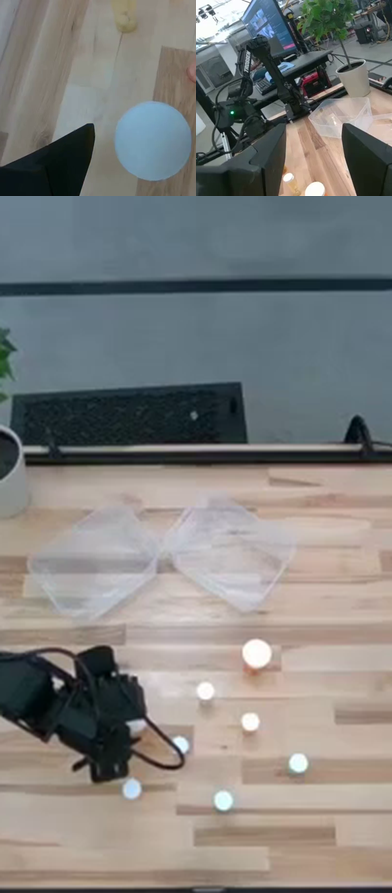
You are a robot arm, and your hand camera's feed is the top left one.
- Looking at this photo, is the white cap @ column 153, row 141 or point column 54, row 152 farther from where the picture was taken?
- The white cap @ column 153, row 141.
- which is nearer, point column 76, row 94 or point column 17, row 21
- Point column 76, row 94.
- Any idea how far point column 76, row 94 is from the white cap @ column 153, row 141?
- 10 cm.
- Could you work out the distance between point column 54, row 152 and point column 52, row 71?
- 13 cm.
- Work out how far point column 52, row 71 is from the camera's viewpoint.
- 19 cm.
